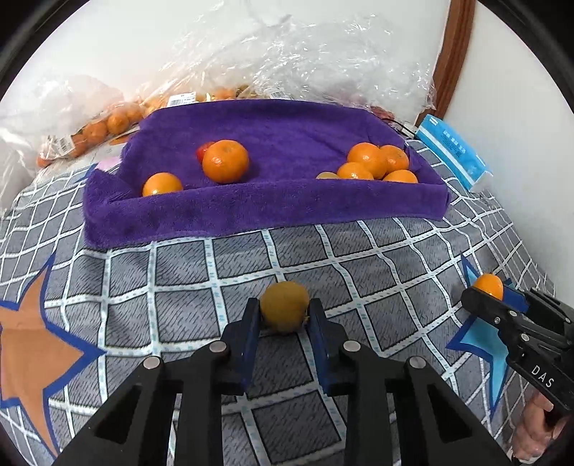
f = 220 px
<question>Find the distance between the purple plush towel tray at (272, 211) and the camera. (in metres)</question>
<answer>0.154 m</answer>
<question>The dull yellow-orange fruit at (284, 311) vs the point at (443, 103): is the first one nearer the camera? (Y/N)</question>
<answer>Y</answer>
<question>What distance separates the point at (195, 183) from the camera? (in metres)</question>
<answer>0.182 m</answer>
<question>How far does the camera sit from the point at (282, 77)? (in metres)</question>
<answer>0.269 m</answer>
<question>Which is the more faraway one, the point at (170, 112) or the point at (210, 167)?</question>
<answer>the point at (170, 112)</answer>
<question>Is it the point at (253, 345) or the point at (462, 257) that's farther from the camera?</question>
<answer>the point at (462, 257)</answer>
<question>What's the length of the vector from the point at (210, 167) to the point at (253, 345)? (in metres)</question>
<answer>0.144 m</answer>
